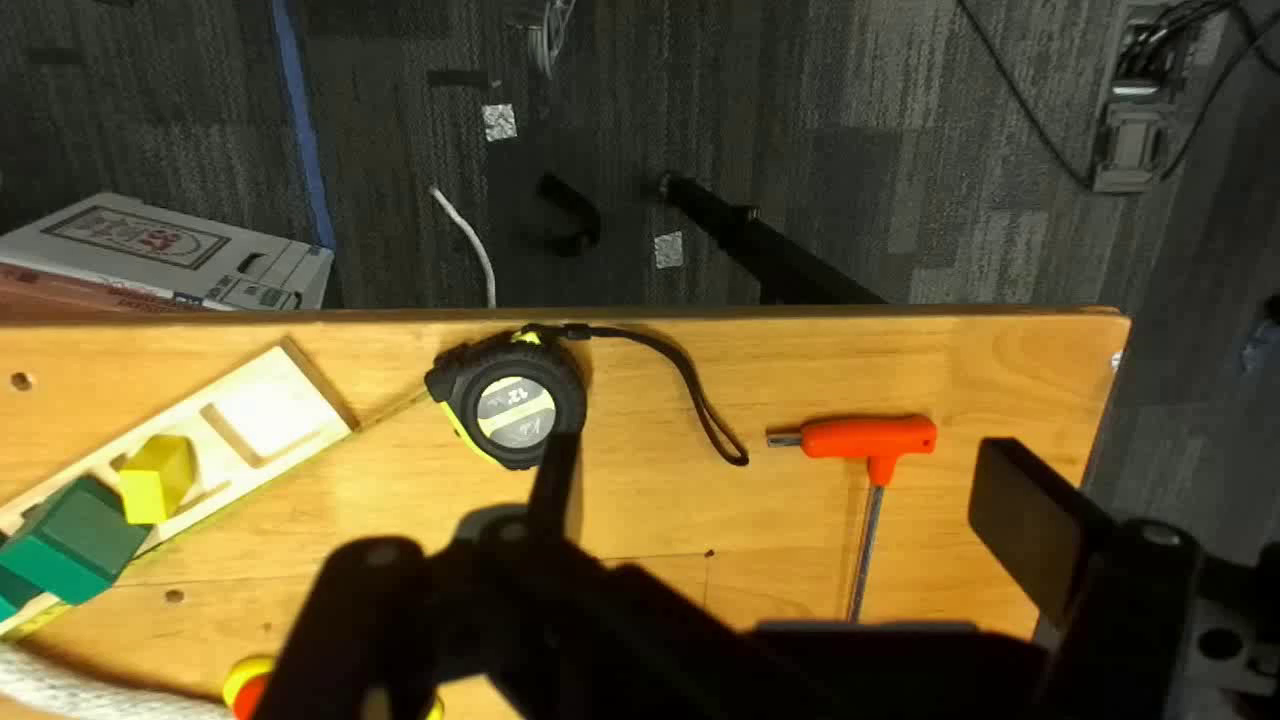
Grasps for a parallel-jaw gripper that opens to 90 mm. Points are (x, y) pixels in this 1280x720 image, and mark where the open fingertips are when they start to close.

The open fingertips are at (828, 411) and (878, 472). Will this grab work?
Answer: No

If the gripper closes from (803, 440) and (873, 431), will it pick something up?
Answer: No

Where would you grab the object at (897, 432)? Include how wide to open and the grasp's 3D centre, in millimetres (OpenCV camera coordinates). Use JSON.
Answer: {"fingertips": [[844, 466], [856, 400]], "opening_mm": 41, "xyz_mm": [115, 39, 410]}

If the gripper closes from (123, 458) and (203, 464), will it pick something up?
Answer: Yes

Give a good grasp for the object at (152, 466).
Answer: [[115, 463], [213, 463]]

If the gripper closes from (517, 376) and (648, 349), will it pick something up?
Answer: No

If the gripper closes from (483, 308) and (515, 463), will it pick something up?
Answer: Yes

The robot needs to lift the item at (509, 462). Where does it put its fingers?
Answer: [[416, 367], [596, 383]]

